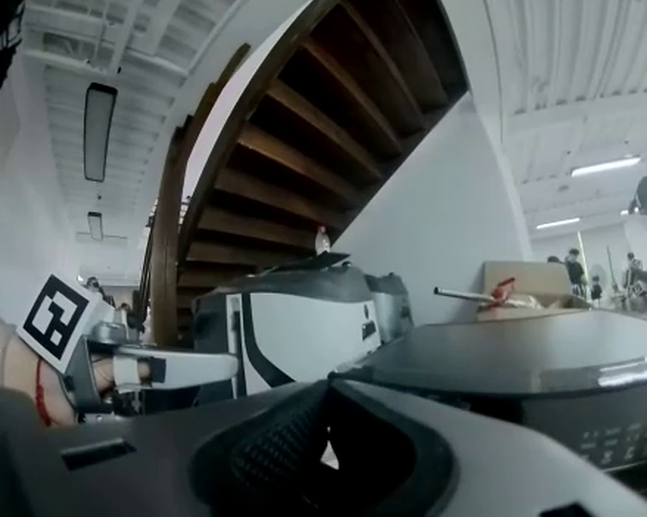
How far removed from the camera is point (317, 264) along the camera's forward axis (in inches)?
29.21

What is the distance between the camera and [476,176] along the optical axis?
1435 millimetres

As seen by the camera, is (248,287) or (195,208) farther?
(195,208)

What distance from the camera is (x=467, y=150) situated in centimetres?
147.9

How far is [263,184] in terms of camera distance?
139.4 cm

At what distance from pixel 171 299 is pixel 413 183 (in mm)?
1977

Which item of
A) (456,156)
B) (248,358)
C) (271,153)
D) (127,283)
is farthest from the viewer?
(127,283)

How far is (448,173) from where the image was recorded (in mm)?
1551

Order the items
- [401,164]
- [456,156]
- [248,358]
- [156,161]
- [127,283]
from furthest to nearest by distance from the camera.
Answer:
[127,283]
[156,161]
[401,164]
[456,156]
[248,358]

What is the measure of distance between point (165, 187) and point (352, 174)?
1.397 m

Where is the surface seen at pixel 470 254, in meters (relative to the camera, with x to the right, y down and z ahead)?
(1.066, -0.042, 1.422)

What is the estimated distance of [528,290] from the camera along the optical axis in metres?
1.036

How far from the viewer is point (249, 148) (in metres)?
1.091

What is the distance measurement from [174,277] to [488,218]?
2210 mm

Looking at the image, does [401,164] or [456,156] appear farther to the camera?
[401,164]

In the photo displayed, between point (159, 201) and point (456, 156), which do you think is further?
point (456, 156)

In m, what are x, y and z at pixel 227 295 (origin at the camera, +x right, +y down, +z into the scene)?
(-0.318, 0.120, 0.698)

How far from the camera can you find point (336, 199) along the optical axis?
1774mm

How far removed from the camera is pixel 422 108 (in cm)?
153.2

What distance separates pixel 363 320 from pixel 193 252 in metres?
1.252

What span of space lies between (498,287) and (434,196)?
0.985 metres

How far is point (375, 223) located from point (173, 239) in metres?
1.552

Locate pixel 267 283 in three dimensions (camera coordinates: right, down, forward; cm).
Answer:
(-16.9, 7.5, 65.4)
